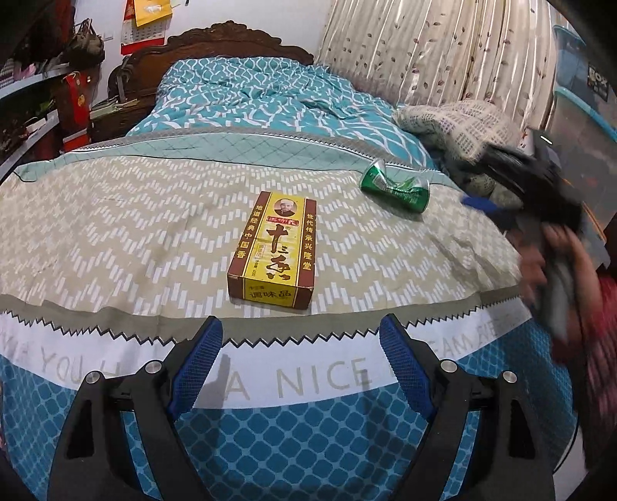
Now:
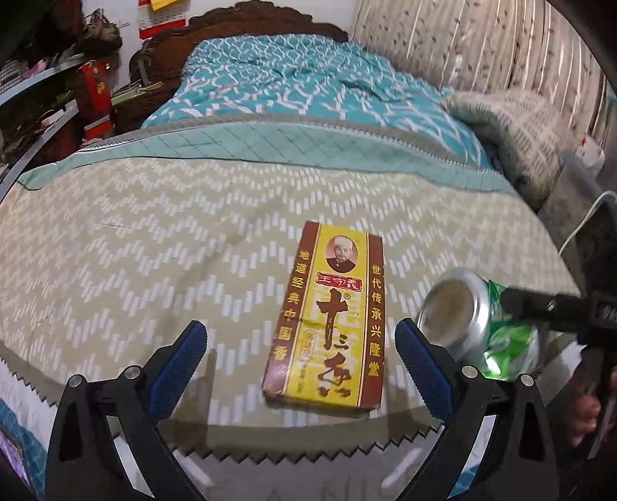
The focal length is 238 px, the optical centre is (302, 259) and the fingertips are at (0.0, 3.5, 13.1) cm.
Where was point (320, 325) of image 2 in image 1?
[268, 241]
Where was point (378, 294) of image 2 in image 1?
[311, 228]
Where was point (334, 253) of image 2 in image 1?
[279, 206]
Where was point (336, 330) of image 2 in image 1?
[279, 244]
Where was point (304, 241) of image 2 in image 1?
[259, 201]
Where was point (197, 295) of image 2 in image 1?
[182, 238]
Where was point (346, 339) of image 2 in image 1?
[287, 248]
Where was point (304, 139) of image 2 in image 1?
[264, 146]
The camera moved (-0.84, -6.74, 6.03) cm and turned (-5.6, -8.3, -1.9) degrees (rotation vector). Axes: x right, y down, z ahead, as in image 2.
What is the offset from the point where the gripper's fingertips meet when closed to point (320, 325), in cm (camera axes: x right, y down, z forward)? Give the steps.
Same point in image 1: (268, 241)
Lens distortion: small
With the camera's turn undone = (268, 241) rotated by (5.6, 8.3, 1.9) degrees = (304, 217)
Shift in y = 217 − 325 = -108 px
Pixels from centre = 217 − 259 = -42 px
Depth = (focal length × move down − pixels from centre × move ahead) / shift = (238 × (-6.74) − (-42) × 6.03) / (-108) = (-1604.12 − (-253.26)) / (-108) = -1350.86 / (-108) = 12.5 cm
Right of the camera = (x − centre x) × depth / focal length = (320 − 302) × 12.5 / 238 = 0.9 cm
Down from the camera = (y − centre y) × depth / focal length = (325 − 259) × 12.5 / 238 = 3.5 cm
From the fingertips = (right, down, depth) − fingertips = (0.9, 3.5, 12.5) − (0.0, 3.5, 13.1) = (0.9, 0.0, -0.6) cm
Between the fingers? yes
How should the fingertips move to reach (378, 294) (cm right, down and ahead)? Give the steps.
Same point in image 1: (311, 228)
Lens distortion: small
With the camera's turn undone = (311, 228) rotated by (5.6, 8.3, 1.9) degrees = (348, 204)
Shift in y = 204 − 294 = -90 px
Pixels from centre = 204 − 259 = -55 px
Depth = (focal length × move down − pixels from centre × move ahead) / shift = (238 × (-6.74) − (-55) × 6.03) / (-90) = (-1604.12 − (-331.65)) / (-90) = -1272.47 / (-90) = 14.1 cm
Right of the camera ≈ 4.7 cm
Down from the camera ≈ 2.2 cm
From the fingertips = (right, down, depth) − fingertips = (4.7, 2.2, 14.1) − (0.0, 3.5, 13.1) = (4.7, -1.3, 1.0) cm
Between the fingers? maybe
